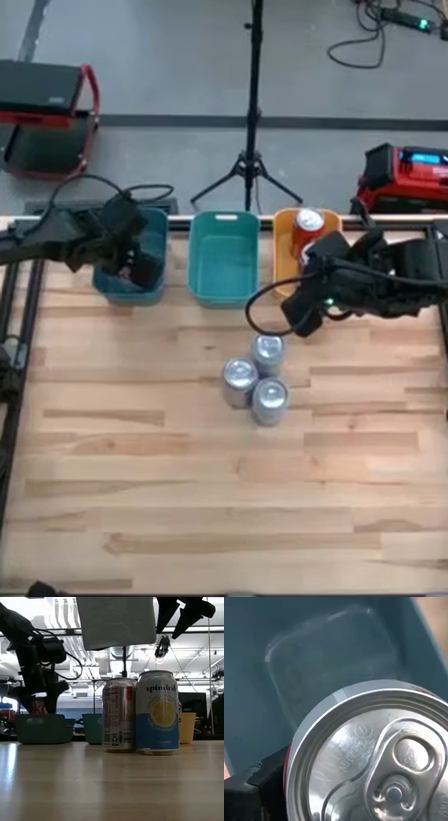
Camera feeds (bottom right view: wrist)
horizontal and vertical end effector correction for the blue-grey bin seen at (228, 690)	left 86 millimeters, then up 25 millimeters
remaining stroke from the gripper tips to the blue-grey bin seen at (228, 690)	22 millimeters
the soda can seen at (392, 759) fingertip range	47 millimeters
